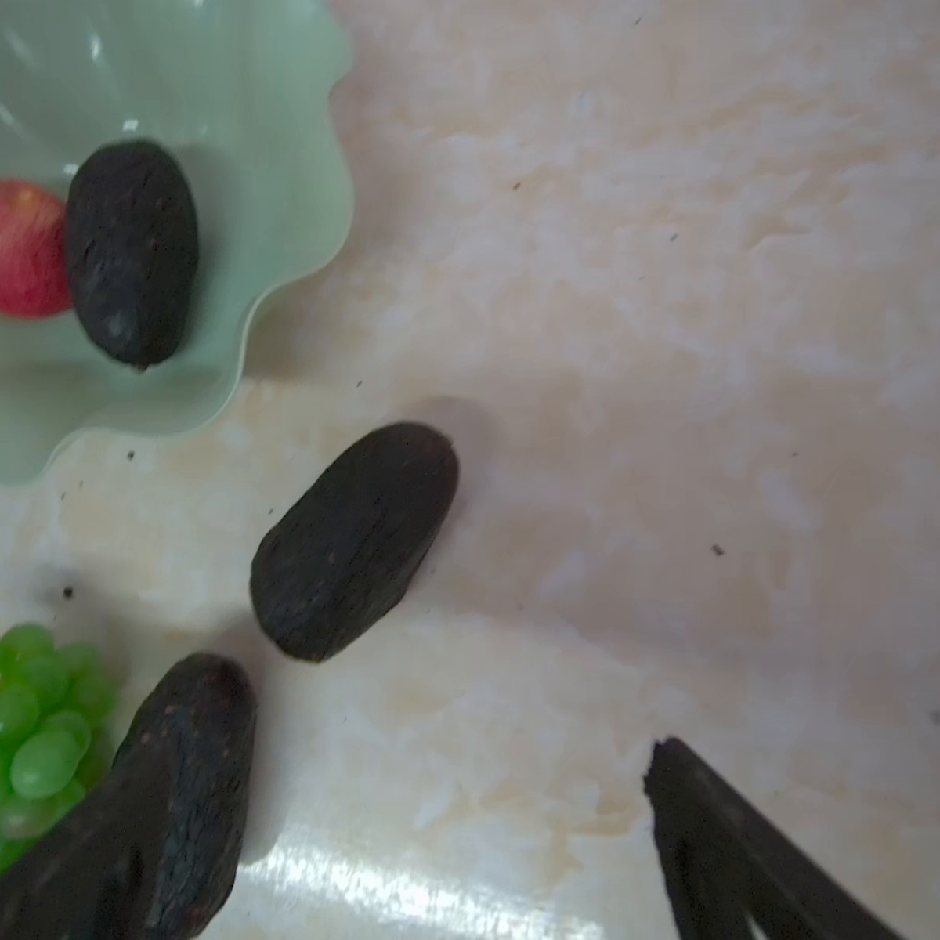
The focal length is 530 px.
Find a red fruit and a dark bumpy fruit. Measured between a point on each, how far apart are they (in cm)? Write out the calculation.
Red fruit: pixel (5, 220), depth ≈ 21.8 cm
Dark bumpy fruit: pixel (344, 550), depth ≈ 17.5 cm
Offset across the image ≈ 18.9 cm
Depth offset = 21.8 - 17.5 = 4.3 cm
Total distance = √(offset across the image² + depth offset²) = √(18.9² + 4.3²) = 19.4 cm
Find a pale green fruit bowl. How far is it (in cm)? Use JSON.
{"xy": [41, 80], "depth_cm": 25.1}
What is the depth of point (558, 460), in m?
0.218
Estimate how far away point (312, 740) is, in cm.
21.2
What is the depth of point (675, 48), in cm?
24.6
